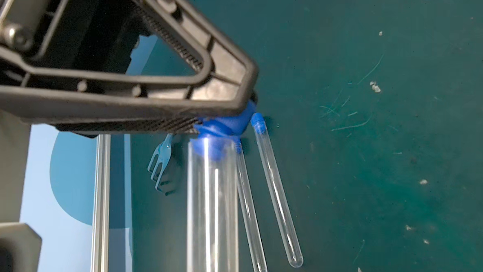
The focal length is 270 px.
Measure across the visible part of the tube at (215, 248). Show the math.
Actual size ≈ 1.5 cm
Edges: (187, 250), (238, 248)
Size in the image = √((238 - 187)² + (250 - 248)²) = 51 px
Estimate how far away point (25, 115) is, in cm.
9.2
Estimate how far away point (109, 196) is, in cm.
60.3
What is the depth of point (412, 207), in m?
0.188
